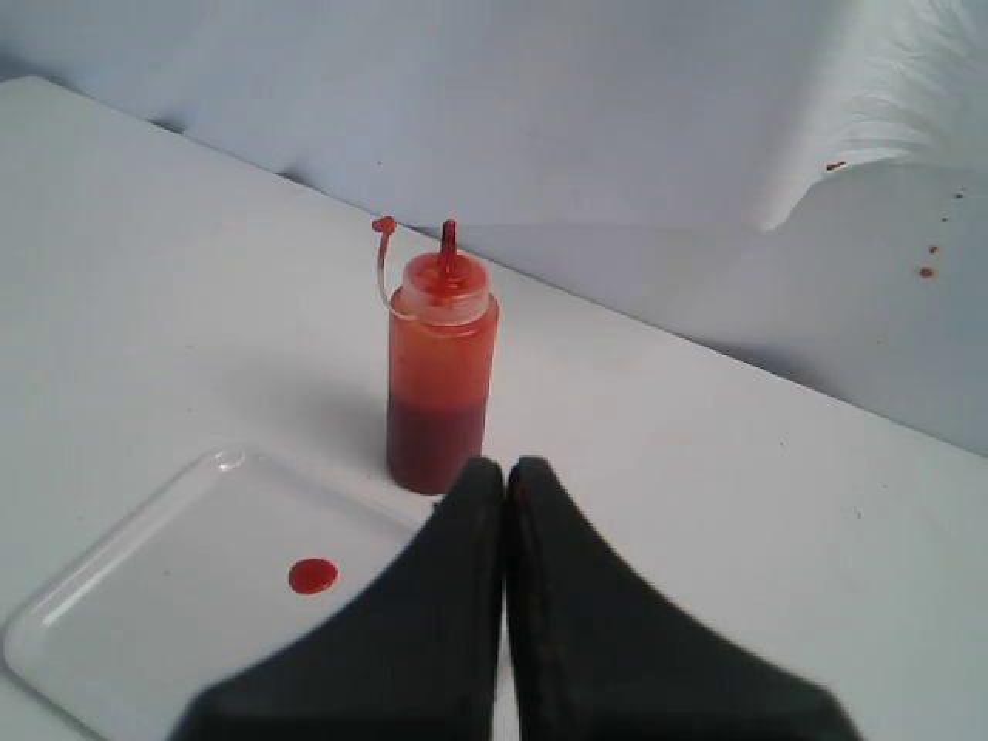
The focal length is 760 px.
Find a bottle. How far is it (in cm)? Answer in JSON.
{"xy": [440, 380], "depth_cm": 47.3}
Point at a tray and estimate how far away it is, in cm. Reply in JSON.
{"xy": [138, 610], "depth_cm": 45.1}
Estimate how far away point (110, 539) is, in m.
0.480
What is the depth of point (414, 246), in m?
0.799
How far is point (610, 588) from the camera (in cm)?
7.8
